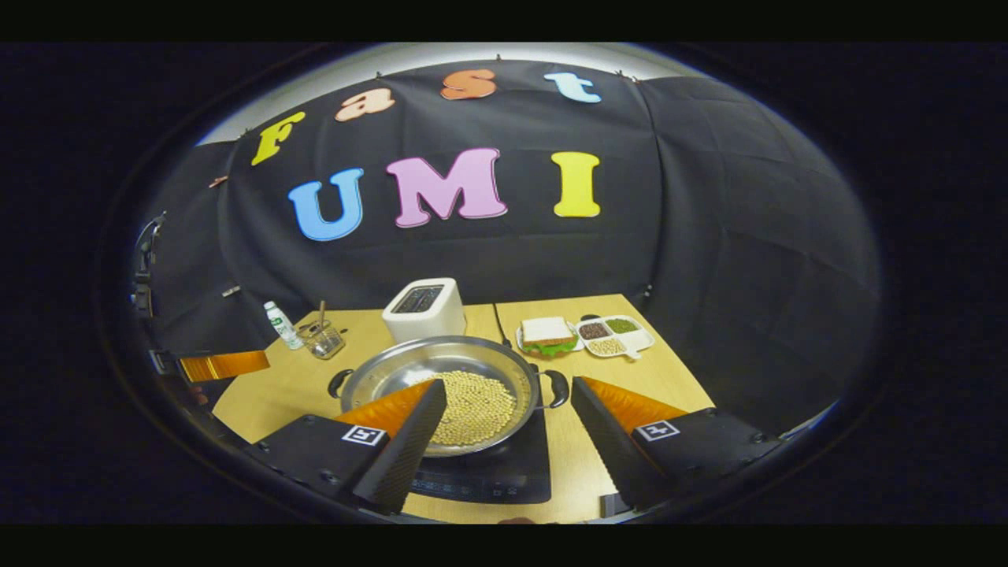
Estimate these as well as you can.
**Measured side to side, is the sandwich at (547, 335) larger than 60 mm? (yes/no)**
Yes.

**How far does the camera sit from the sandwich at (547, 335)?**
About 444 mm.

